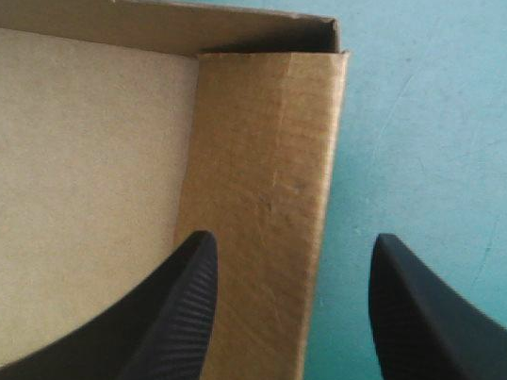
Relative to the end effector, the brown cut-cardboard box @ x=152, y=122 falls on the left.
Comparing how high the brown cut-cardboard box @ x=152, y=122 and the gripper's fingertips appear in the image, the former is higher.
